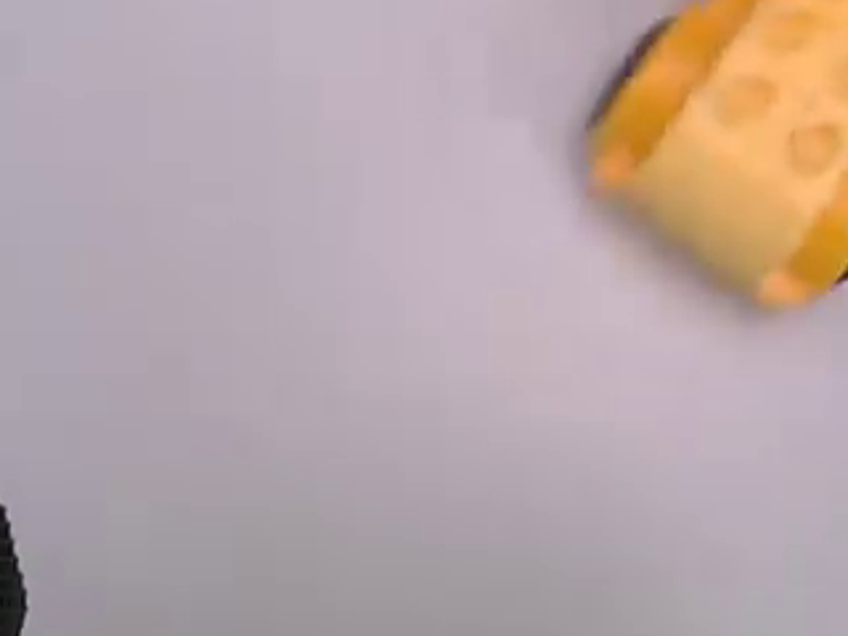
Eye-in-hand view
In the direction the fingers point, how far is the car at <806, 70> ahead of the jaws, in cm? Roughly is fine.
It's 11 cm.
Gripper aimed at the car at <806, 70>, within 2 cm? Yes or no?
No.
